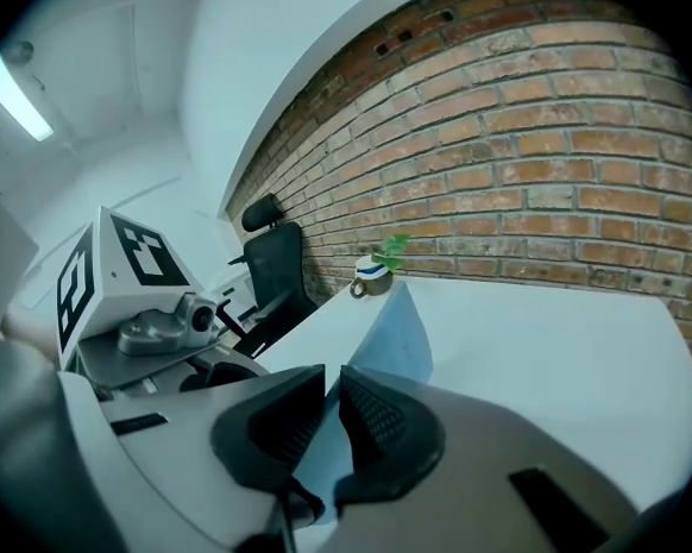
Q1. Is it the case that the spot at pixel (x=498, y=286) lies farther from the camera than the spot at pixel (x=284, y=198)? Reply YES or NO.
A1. NO

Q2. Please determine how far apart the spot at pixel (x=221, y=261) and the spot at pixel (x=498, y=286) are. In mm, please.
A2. Just about 2598mm.

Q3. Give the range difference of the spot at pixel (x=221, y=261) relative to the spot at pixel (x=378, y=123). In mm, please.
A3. Roughly 1610mm farther from the camera.

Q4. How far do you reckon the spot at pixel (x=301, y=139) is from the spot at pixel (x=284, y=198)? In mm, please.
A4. About 361mm.

